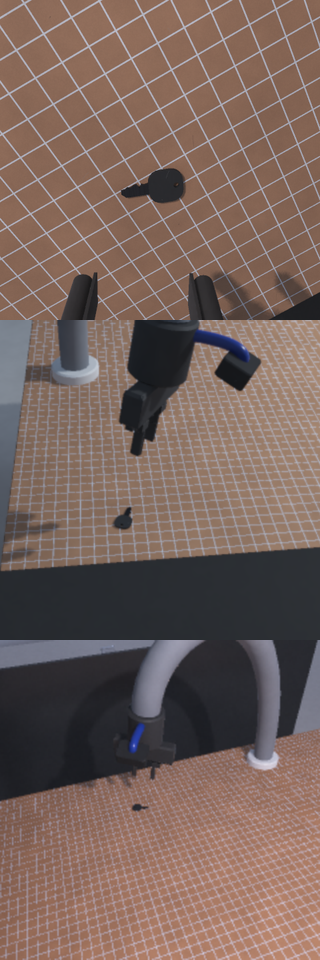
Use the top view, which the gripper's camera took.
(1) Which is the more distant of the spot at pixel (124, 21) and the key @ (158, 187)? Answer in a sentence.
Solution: Of the spot at pixel (124, 21) and the key @ (158, 187), the more distant from the viewpoint is the key @ (158, 187).
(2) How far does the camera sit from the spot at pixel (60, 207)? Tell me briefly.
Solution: The depth of the spot at pixel (60, 207) is 0.263 m.
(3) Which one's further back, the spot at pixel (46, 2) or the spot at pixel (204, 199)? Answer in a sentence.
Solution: Of the spot at pixel (46, 2) and the spot at pixel (204, 199), the more distant from the viewpoint is the spot at pixel (204, 199).
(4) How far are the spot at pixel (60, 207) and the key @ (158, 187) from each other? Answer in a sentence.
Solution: The straight-line distance between the spot at pixel (60, 207) and the key @ (158, 187) is 0.068 m.
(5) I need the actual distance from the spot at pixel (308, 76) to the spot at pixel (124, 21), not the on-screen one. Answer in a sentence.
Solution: The actual distance between the spot at pixel (308, 76) and the spot at pixel (124, 21) is close to 0.124 m.
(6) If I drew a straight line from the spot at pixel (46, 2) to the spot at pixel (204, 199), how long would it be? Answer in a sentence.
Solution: The distance separating the spot at pixel (46, 2) and the spot at pixel (204, 199) is roughly 0.162 m.
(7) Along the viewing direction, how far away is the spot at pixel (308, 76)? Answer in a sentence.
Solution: The camera is separated from the spot at pixel (308, 76) by 0.258 m.
